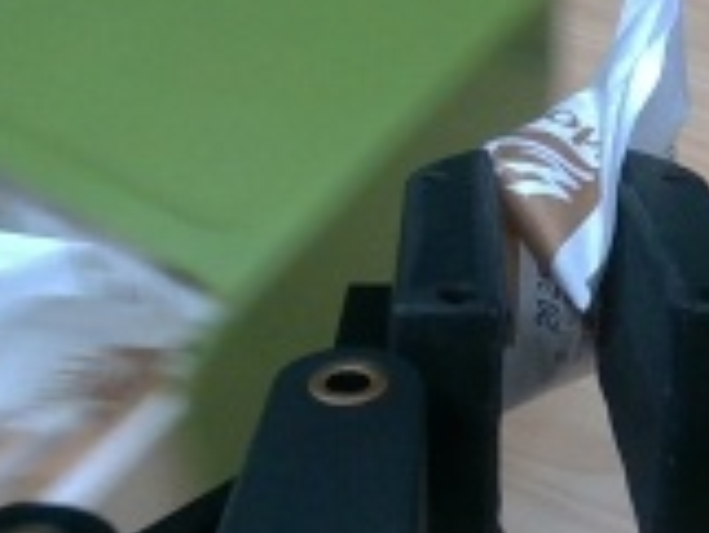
**Question:** Depth estimate for the spot at (160, 107), please. Measure in cm. A rough figure will do.
**Answer:** about 20 centimeters

**Question:** The spot at (107, 68) — depth? Measure in cm. A rough figure will do.
**Answer:** about 22 centimeters

**Question:** Quick one: depth of the spot at (649, 257)? Measure in cm. A rough figure will do.
**Answer:** about 8 centimeters

